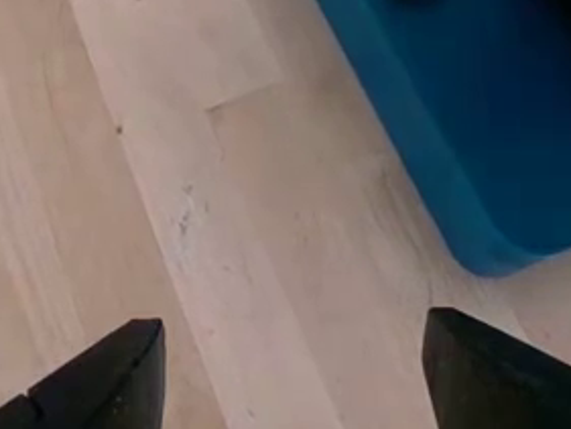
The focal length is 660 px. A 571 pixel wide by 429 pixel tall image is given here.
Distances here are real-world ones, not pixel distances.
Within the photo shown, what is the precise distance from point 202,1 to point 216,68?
0.045m

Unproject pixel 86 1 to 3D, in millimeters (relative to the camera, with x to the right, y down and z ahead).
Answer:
(-114, -121, 367)

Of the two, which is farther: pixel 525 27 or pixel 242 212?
pixel 525 27

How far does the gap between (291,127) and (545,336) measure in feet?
0.512

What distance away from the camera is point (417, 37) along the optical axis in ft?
1.191

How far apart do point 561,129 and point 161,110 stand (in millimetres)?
205

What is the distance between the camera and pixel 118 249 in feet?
1.035

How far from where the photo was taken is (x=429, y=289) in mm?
314

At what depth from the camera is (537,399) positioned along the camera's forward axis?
0.075 meters

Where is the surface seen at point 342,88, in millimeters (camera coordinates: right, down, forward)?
(29, -66, 351)

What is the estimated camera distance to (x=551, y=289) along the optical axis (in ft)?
1.037

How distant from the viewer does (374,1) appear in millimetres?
371

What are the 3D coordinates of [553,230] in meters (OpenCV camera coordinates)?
(0.127, 0.008, 0.325)

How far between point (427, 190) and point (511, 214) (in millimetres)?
46

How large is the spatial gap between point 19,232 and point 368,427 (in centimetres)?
19.0

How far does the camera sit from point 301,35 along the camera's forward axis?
0.362 m

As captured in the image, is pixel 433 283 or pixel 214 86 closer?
pixel 433 283

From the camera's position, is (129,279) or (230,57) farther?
(230,57)

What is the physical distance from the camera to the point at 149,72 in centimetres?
35.1

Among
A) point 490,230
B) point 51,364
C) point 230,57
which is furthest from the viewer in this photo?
point 230,57

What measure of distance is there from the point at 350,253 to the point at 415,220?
0.036 metres

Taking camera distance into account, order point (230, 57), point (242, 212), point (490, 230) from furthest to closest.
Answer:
1. point (230, 57)
2. point (242, 212)
3. point (490, 230)

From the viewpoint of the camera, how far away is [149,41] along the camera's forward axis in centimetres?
35.8
